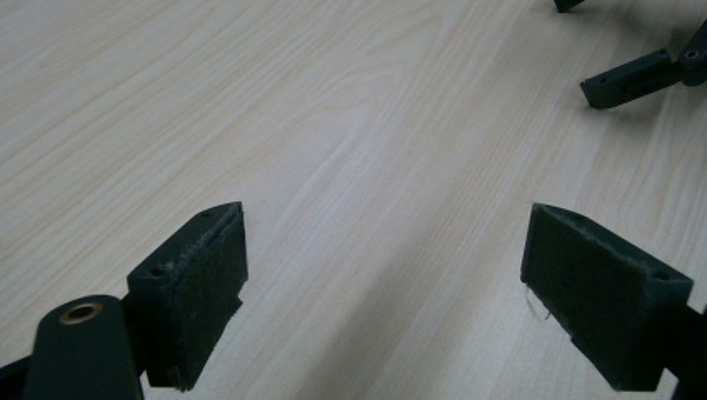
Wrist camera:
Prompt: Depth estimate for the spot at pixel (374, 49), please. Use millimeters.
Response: 245 millimetres.

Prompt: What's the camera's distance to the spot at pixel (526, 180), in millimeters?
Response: 199 millimetres.

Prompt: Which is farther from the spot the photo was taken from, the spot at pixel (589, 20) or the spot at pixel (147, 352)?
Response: The spot at pixel (589, 20).

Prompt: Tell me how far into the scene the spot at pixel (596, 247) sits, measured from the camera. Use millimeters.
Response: 73 millimetres.

